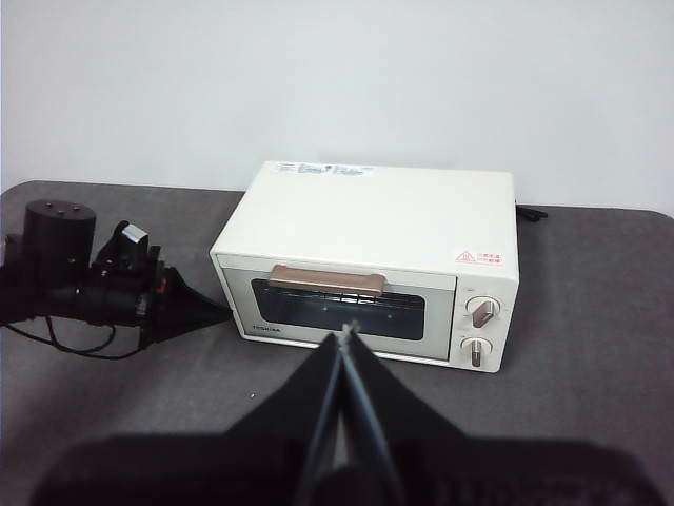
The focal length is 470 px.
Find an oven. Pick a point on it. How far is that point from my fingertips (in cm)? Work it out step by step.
Where the fingertips would meet: at (344, 343), depth ≈ 13.4 cm
Oven: at (369, 258), depth ≈ 54.2 cm
Forward = object depth - fingertip depth = 54.2 - 13.4 = 40.8 cm
Right of the fingertips ≈ 2.7 cm
Down from the fingertips ≈ -1.8 cm
Straight-line distance = √(forward² + right² + down²) = √(40.8² + 2.7² + (-1.8)²) = 40.9 cm
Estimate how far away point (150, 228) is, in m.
0.925
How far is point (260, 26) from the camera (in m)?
0.752
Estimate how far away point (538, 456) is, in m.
0.056
